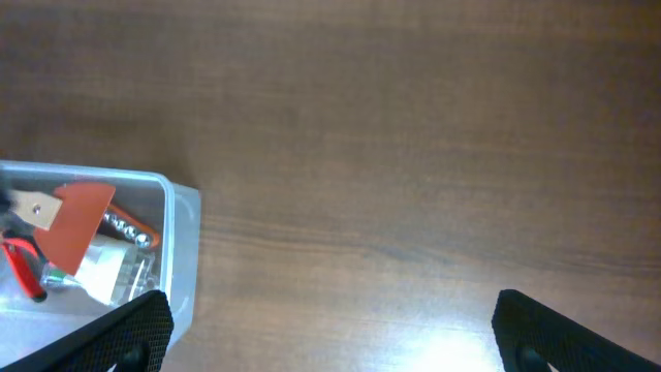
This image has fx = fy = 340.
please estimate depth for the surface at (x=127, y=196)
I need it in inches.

Its depth is about 15.6 in.

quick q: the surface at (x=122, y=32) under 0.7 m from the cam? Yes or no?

Yes.

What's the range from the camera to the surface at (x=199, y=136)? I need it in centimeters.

The surface at (x=199, y=136) sits about 40.1 cm away.

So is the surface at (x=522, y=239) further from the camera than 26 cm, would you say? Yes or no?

Yes.

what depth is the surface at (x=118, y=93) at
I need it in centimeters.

It's 40.5 cm away.

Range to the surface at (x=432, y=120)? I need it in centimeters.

It's 39.8 cm away.

